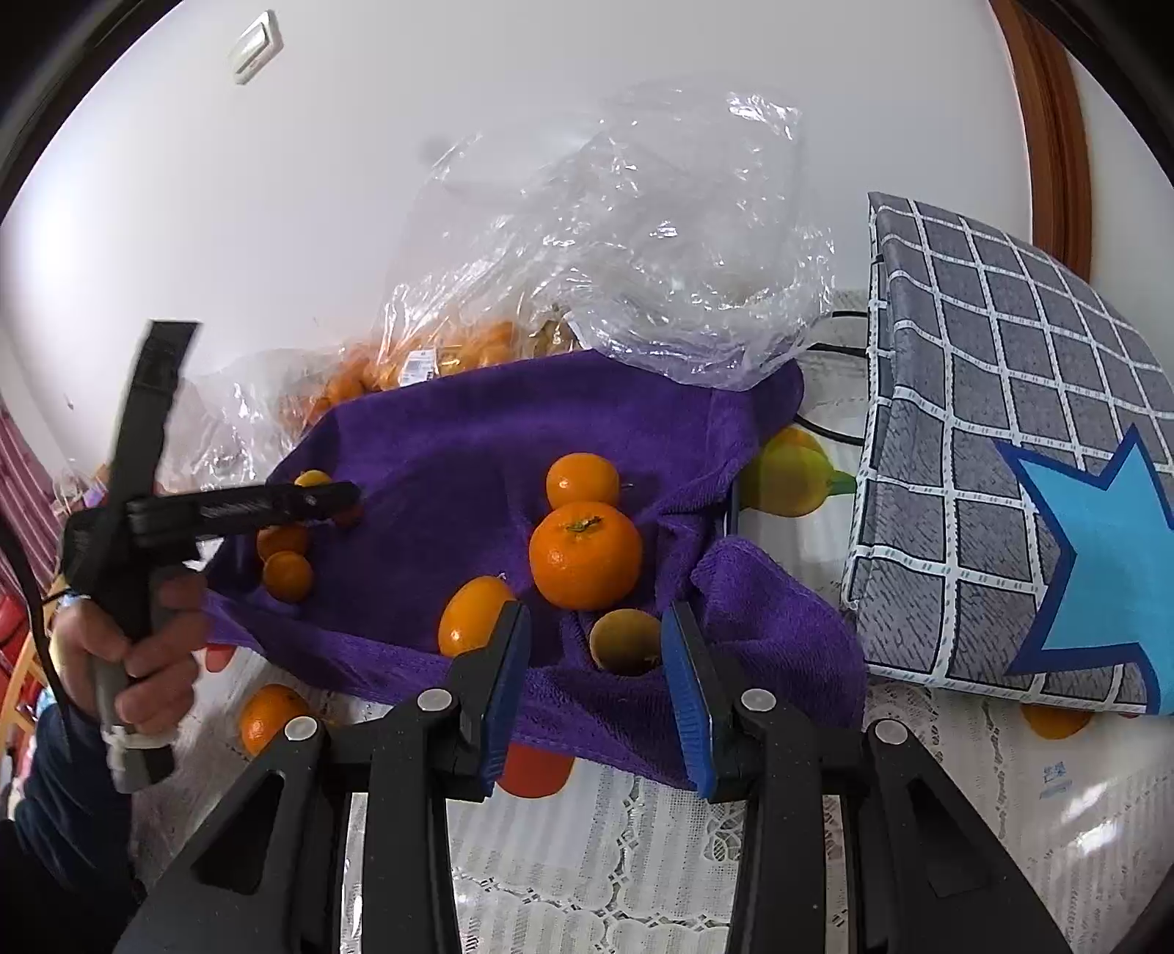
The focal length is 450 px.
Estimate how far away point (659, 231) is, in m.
0.25
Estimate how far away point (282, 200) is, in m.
0.36
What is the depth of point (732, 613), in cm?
12.2
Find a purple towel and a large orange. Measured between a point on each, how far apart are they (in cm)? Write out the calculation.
Purple towel: at (450, 459), depth: about 28.5 cm
Large orange: at (585, 551), depth: about 15.6 cm
Gap in the image plane: about 10.3 cm
Depth gap = 28.5 - 15.6 = 12.9 cm
Distance = sqrt(gap in the image plane^2 + depth gap^2) = sqrt(10.3^2 + 12.9^2) = 16.5 cm
